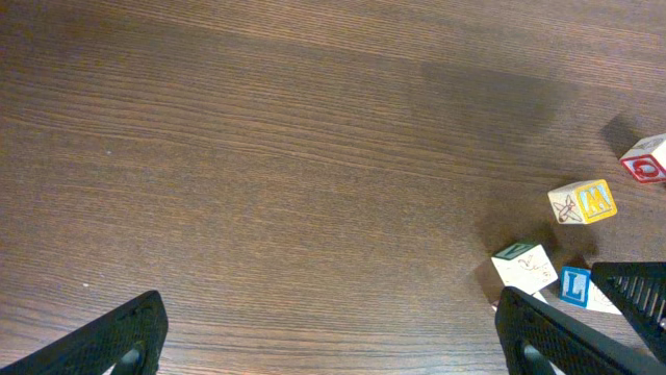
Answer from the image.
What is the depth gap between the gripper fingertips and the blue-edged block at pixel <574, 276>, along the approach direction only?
146 mm
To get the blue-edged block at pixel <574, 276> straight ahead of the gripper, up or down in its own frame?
down
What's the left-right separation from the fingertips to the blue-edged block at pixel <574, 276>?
right 198 mm
